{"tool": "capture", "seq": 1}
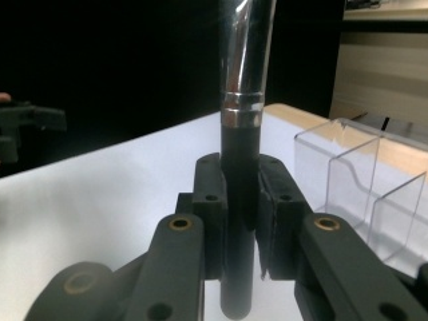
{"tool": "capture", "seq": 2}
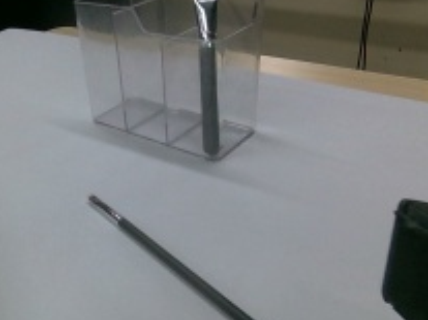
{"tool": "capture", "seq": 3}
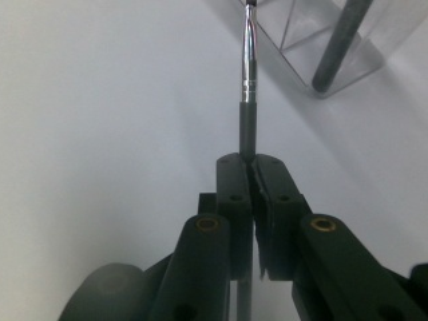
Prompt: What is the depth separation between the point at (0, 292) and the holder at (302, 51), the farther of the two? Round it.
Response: 1 in.

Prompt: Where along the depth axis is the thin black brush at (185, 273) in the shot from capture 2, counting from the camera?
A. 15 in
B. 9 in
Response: B. 9 in

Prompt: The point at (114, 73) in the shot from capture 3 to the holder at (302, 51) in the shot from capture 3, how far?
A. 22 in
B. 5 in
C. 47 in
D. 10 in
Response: B. 5 in

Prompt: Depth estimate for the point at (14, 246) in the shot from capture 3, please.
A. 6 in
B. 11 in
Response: A. 6 in

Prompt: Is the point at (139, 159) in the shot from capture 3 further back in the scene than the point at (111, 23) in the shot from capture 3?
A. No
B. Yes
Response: A. No

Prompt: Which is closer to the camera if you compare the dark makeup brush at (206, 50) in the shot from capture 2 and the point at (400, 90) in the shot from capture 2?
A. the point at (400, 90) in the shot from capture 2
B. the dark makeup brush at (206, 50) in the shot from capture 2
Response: B. the dark makeup brush at (206, 50) in the shot from capture 2

